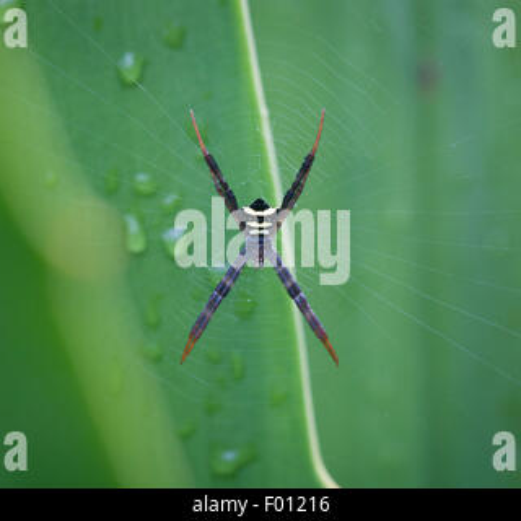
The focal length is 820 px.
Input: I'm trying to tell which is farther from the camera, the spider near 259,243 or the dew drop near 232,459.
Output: spider
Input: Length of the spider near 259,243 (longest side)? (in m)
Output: 0.044
